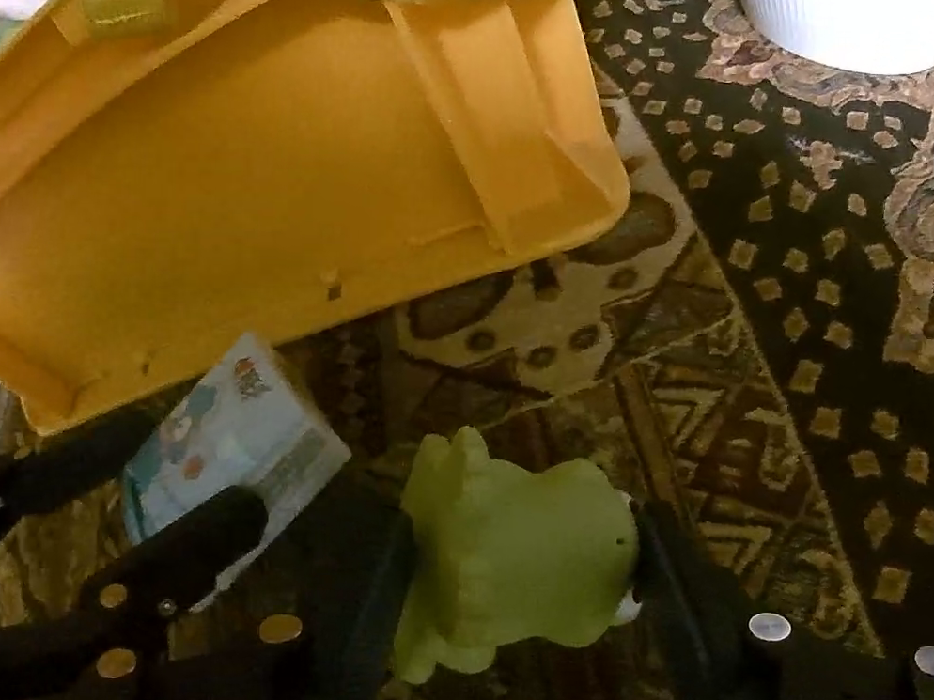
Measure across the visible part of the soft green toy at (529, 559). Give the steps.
Physical size ~ 4.2 cm
Edge pixels: (420, 554), (633, 565)
Size in pixels = sqrt((633 - 420)**2 + (565 - 554)**2) = 213 px
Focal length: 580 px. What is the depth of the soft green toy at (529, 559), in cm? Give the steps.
Distance = focal length * physical size / size in pixels = 580 * 4.2 / 213 = 11.4 cm
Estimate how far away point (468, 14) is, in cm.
11.4
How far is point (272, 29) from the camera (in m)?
0.105
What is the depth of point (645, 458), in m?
0.145
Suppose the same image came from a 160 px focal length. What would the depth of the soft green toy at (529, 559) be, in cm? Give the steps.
Distance = focal length * physical size / size in pixels = 160 * 4.2 / 213 = 3.2 cm
